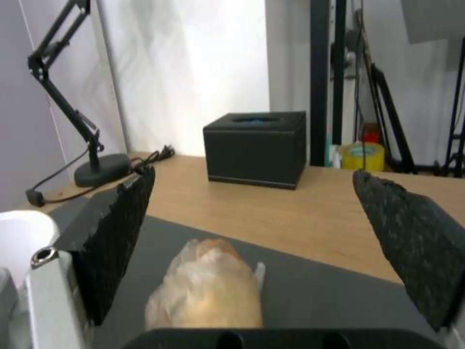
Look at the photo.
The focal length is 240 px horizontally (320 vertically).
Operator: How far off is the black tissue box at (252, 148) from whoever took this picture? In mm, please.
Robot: 481 mm
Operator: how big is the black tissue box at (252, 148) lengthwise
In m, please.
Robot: 0.220 m
